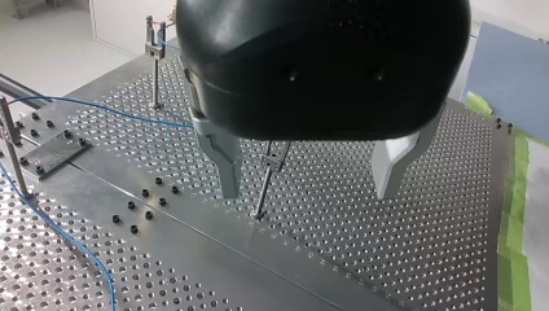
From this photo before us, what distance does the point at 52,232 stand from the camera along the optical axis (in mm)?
508

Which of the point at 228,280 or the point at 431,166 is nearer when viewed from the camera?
the point at 228,280

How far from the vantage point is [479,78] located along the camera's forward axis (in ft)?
3.756

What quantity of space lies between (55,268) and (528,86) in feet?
4.091

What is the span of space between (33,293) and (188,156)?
0.979 ft

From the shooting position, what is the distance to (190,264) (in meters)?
0.518

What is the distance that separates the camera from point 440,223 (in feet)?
2.231

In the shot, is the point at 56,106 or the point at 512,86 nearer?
the point at 56,106

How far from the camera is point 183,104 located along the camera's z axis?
0.765 metres

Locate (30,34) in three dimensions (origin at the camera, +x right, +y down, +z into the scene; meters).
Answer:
(-1.294, -0.680, 2.063)

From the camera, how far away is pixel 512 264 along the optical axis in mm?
645

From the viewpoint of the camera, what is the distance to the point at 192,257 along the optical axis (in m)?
0.526

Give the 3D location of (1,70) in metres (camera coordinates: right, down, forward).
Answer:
(-1.267, -0.431, 1.808)

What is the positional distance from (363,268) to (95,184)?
41.0 cm

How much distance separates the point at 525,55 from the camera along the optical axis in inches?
48.68

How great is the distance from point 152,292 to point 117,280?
45mm

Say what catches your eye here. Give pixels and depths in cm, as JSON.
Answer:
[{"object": "slim post", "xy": [263, 188], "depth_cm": 56.6}, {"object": "clip", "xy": [156, 46], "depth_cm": 65.3}]

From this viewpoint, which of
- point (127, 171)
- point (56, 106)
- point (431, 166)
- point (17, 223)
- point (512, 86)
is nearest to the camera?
point (17, 223)
